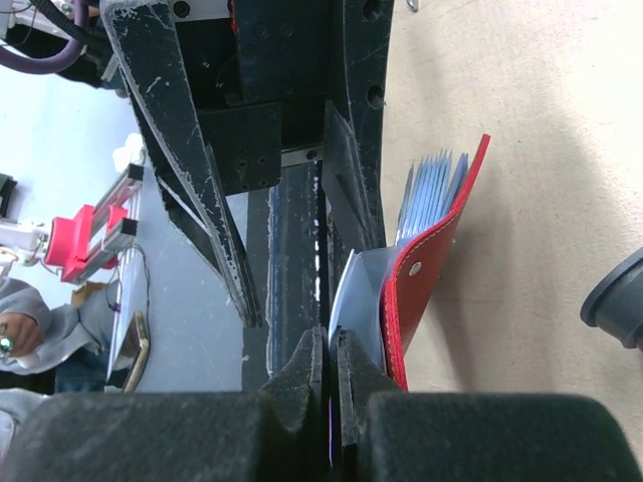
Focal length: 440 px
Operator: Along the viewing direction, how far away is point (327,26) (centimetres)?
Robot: approx. 17.7 cm
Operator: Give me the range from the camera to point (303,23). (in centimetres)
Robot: approx. 17.4 cm
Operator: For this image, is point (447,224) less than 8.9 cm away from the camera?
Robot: no
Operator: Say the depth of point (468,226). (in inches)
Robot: approx. 9.9 in
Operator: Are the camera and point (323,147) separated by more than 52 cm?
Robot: no
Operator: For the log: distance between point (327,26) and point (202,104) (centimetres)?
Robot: approx. 6.1 cm
